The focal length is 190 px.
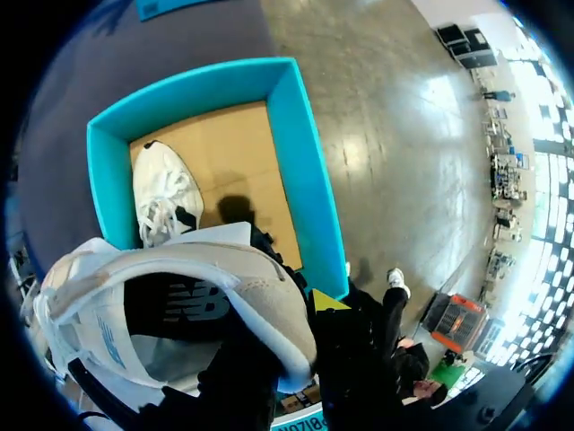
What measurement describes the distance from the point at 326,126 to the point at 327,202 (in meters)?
1.17

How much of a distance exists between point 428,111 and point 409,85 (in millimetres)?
449

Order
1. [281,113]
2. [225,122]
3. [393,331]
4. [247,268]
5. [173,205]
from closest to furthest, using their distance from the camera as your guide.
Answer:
[247,268], [173,205], [281,113], [225,122], [393,331]

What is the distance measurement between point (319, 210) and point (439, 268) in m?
3.13

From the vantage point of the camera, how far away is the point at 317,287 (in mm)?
321

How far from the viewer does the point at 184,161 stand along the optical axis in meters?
0.27

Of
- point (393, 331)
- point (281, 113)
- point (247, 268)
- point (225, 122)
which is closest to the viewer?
point (247, 268)

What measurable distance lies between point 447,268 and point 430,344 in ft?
5.38

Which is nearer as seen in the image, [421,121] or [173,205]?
[173,205]

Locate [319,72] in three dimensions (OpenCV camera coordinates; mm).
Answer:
(152, -1130, 1107)

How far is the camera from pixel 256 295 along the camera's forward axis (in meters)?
0.07

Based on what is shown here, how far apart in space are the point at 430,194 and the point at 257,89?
2.34 m

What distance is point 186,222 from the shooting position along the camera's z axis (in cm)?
23.9

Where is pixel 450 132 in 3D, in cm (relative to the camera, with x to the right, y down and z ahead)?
(237.8, -139.2, 201.7)

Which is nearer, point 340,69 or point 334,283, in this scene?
point 334,283

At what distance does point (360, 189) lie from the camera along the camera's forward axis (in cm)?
140.8

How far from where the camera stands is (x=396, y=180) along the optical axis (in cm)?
158.1

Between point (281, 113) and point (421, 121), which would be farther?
point (421, 121)

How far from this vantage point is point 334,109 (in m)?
1.21

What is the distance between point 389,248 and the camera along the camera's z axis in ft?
5.51

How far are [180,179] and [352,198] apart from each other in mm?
1295

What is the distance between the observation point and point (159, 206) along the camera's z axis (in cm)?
19.5

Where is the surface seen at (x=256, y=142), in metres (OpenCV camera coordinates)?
(-0.080, -0.143, 0.317)
